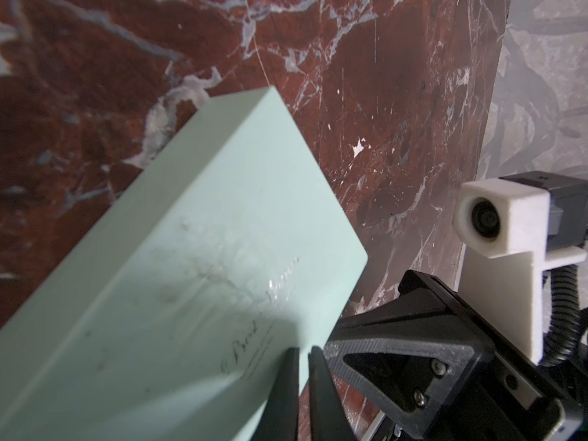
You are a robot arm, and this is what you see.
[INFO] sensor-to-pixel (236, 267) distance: 6.8 centimeters
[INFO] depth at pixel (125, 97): 7.3 centimeters
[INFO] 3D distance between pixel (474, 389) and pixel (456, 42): 28.9 centimeters
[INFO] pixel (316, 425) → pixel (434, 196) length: 29.6 centimeters
